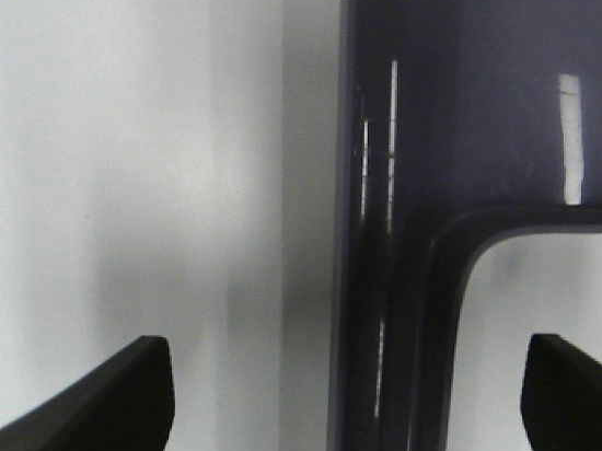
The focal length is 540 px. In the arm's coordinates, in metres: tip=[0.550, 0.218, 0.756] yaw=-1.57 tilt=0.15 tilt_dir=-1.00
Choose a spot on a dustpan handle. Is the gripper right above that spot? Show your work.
Dustpan handle: pixel (383, 356)
Where the gripper would land: (330, 306)
Offset right in the image: about 0.016 m
Offset up in the image: about -0.016 m
Image right, in the arm's axes = (cos(yaw), sin(yaw)) = (cos(-1.57), sin(-1.57)) = (0.001, -1.000)
Image up, in the arm's axes = (-sin(yaw), cos(yaw)) = (1.000, 0.001)
Move = offset right * image right + offset up * image up = 0.016 * (0.001, -1.000) + (-0.016) * (1.000, 0.001) = (-0.016, -0.016) m
Goal = tip + move = (0.550, 0.218) + (-0.016, -0.016) = (0.534, 0.202) m
Length of the move = sqrt((-0.016)^2 + (-0.016)^2) = 0.023 m
Lined up (within 0.02 m)? 0.023 >= 0.02, so no
